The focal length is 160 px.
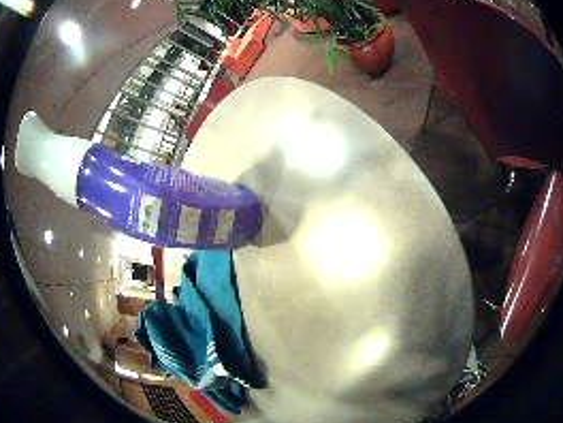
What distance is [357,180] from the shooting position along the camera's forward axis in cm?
8.3

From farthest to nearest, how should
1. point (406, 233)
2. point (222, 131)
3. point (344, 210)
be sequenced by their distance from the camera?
point (222, 131) > point (344, 210) > point (406, 233)

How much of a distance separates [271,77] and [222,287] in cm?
27.2

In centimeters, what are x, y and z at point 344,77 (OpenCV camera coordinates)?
(51.3, -106.7, 94.4)

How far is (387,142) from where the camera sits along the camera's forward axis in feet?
0.227

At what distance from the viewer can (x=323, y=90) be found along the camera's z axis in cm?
10.4

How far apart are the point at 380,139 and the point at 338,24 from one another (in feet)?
3.276

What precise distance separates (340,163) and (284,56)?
2833mm

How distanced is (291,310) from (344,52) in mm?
1123

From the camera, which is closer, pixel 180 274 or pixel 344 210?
pixel 344 210

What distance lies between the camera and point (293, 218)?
118 mm

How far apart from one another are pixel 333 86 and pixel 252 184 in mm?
1401

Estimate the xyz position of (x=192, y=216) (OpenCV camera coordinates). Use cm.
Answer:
(-5.3, 0.5, 9.2)

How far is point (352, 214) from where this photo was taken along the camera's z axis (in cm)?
8.4

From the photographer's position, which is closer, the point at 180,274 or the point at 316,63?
the point at 180,274

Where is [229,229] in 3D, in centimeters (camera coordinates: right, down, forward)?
(-3.7, 1.4, 11.3)

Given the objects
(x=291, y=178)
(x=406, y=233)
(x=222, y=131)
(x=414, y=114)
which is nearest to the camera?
(x=406, y=233)

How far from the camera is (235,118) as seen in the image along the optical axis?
0.774ft

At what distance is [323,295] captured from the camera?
0.094 meters

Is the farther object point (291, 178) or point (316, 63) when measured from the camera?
point (316, 63)

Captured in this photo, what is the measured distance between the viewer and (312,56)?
125.5 centimetres

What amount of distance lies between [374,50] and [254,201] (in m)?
1.081

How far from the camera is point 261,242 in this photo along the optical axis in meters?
0.143
